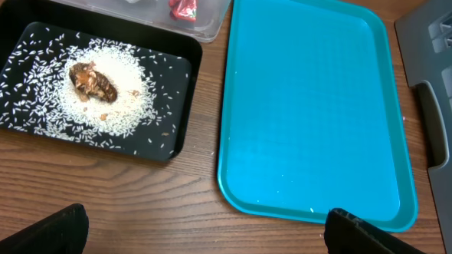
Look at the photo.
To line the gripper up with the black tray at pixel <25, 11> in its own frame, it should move 25.3 cm left and 6.9 cm up.
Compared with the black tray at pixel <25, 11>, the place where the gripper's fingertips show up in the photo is lower.
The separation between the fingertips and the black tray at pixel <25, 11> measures 40.5 cm.
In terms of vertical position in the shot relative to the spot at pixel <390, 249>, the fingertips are further up.
